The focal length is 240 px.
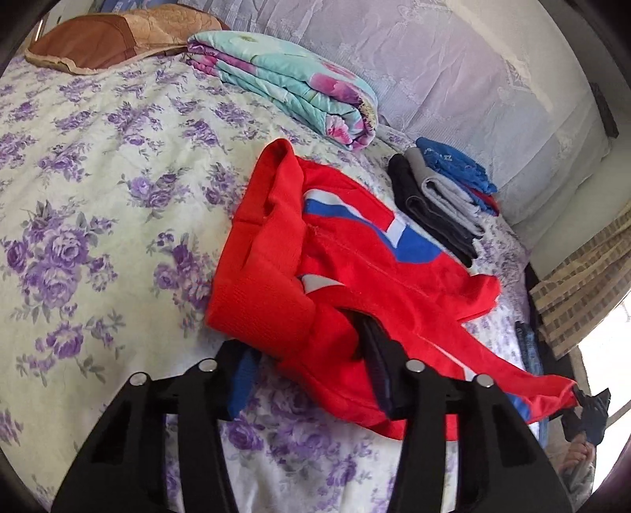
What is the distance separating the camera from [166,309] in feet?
0.344

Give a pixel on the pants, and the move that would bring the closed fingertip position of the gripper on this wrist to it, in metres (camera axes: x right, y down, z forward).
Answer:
(355, 261), offset (0.034, -0.034, 0.057)

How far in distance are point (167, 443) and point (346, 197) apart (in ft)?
0.895

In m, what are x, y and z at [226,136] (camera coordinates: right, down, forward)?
(-0.098, -0.141, 0.241)

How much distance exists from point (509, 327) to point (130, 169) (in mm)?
881

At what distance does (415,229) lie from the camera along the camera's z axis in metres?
0.430

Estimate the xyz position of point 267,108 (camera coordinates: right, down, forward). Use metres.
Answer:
(-0.077, -0.260, 0.355)

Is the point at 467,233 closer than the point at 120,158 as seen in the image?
No

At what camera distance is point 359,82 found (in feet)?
1.750

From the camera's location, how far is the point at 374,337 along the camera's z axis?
0.309ft

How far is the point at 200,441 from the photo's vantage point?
0.144 ft

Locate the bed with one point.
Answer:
[98, 197]

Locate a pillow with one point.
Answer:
[110, 40]

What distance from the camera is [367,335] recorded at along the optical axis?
0.317 ft

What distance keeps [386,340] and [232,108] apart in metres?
0.346

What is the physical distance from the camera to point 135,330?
0.291ft

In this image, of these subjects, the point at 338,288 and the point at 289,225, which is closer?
the point at 338,288

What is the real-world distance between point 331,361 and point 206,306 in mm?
71

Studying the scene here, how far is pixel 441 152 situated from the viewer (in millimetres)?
467

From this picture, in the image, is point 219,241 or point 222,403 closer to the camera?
point 222,403

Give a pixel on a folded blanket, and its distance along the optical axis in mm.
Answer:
(291,83), 366 mm
